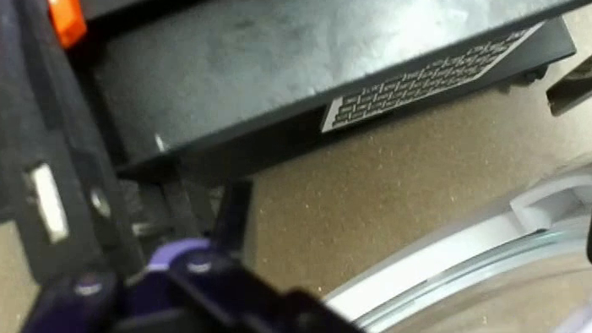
Question: 300 millimeters — is the clamp located at (41, 96) closer than that to the camera?
Answer: yes

Question: I need the actual distance from the clamp located at (41, 96) to the spot at pixel (180, 324), not the on-screen one. In millimeters, please.
Answer: 61

Question: Camera-to-spot at pixel (265, 240) range (millimeters)?
Answer: 916

Question: How far does the spot at pixel (180, 324) lie from the point of view of this shot (millimeters)?
Answer: 114

Question: What's the depth to the spot at pixel (459, 96) (millimeters)?
Answer: 916

